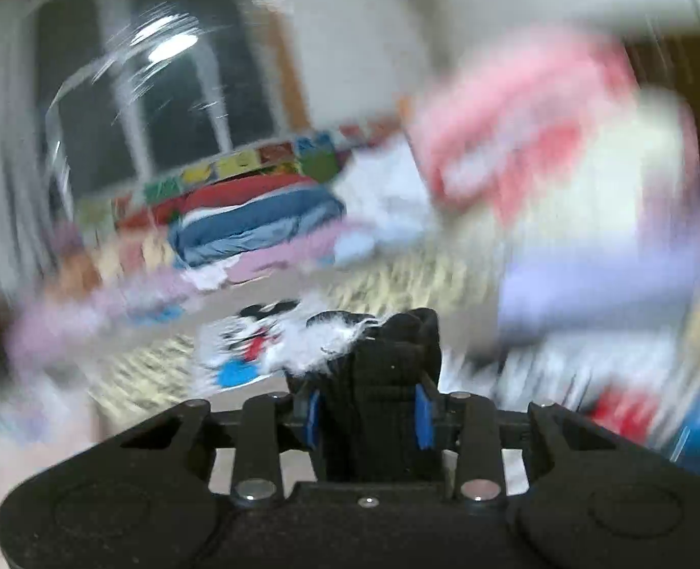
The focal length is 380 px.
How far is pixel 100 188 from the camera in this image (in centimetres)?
134.2

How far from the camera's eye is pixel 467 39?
4.565ft

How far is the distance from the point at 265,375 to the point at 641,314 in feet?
1.596

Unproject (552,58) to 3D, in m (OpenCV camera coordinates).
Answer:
(0.445, -0.510, 0.649)

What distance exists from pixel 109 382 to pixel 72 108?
4.579 ft

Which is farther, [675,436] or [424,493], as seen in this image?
[675,436]

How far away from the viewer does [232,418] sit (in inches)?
3.71

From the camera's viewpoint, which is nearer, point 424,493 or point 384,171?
point 424,493

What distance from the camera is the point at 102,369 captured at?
0.605 m

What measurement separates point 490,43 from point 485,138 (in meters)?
0.936

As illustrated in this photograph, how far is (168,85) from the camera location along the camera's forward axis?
1.327 meters

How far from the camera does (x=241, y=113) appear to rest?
4.804 ft

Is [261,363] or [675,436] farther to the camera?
[261,363]

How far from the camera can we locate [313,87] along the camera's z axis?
1494 mm

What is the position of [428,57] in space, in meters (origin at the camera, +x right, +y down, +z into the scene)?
(0.373, -1.118, 1.600)

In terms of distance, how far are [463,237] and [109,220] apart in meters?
1.216

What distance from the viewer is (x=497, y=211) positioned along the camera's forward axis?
2.502 ft
